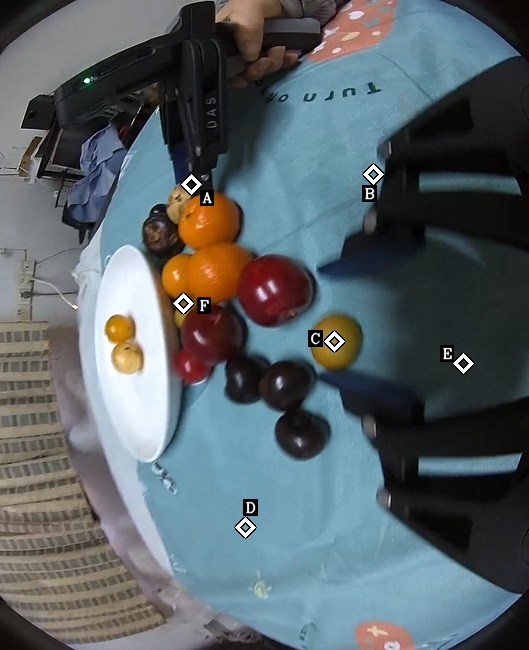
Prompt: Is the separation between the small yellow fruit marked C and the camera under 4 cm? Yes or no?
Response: no

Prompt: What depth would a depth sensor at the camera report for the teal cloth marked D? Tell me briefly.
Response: Estimated at 17 cm.

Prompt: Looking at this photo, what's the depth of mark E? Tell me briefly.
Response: I'd say 8 cm.

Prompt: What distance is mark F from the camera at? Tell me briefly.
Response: It's roughly 18 cm from the lens.

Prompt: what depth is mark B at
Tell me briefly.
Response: Mark B sits about 10 cm away.

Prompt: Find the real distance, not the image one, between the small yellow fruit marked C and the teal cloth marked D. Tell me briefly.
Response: Approximately 20 cm.

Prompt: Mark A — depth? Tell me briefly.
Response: Roughly 16 cm from the viewpoint.

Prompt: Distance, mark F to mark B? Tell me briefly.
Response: 16 cm

